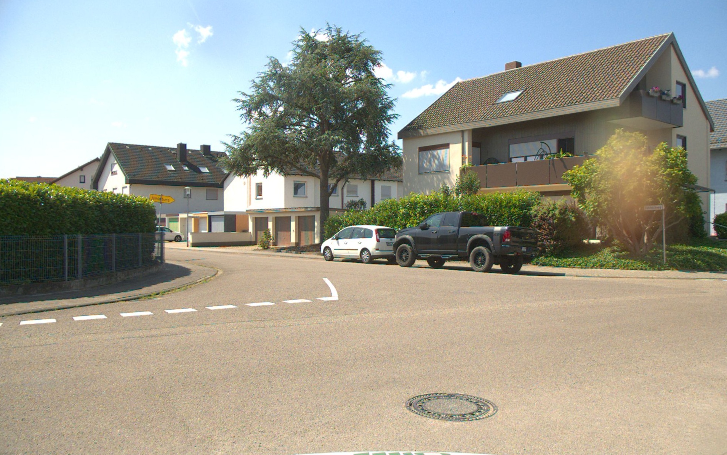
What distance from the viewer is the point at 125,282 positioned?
17.3 m

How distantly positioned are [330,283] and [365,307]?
514cm

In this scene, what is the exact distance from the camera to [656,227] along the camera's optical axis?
2634cm

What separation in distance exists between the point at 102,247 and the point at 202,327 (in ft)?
31.2

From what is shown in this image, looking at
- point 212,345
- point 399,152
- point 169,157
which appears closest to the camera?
point 212,345

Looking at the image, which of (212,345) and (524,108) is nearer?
(212,345)

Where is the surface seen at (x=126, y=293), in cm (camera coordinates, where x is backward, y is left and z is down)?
(-1479, 568, 150)

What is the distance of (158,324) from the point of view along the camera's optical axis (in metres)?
9.32

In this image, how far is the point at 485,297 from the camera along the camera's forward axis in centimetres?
1235

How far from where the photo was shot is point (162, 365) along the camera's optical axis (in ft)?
21.2

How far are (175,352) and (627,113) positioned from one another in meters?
26.6

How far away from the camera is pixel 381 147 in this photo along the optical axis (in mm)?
36688

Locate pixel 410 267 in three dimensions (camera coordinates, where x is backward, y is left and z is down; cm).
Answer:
(-2234, -169, 138)

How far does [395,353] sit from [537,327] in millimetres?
2588

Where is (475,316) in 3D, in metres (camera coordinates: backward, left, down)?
(-9.60, -1.75, 1.32)

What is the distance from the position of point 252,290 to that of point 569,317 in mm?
7996

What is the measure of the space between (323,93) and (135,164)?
1718 inches

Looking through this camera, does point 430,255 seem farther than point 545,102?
No

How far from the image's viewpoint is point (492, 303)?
37.6ft

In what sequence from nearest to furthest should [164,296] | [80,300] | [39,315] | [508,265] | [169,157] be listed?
[39,315] → [80,300] → [164,296] → [508,265] → [169,157]

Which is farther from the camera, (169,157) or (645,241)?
(169,157)

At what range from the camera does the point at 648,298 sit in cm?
1195

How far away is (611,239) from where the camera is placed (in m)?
25.5
